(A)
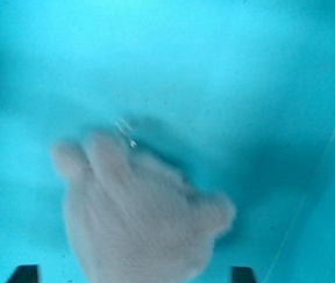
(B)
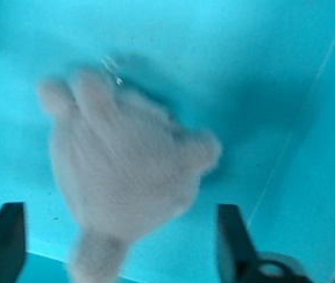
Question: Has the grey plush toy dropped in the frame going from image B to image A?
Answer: yes

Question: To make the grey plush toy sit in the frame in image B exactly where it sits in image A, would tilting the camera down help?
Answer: no

